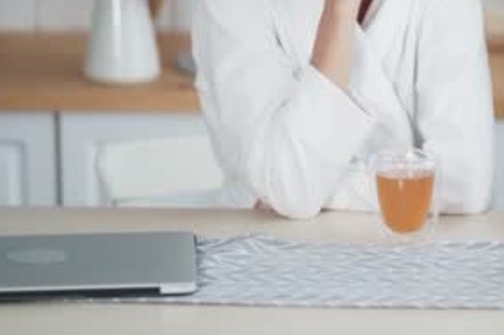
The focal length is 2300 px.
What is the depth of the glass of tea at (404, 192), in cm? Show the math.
Endpoints: (404, 149), (404, 236)
Real span ≈ 10.9 cm
Span in pixels = 236 - 149 = 87 px
Depth = focal length * real span / span in pixels = 2300 * 10.9 / 87 = 288.2 cm
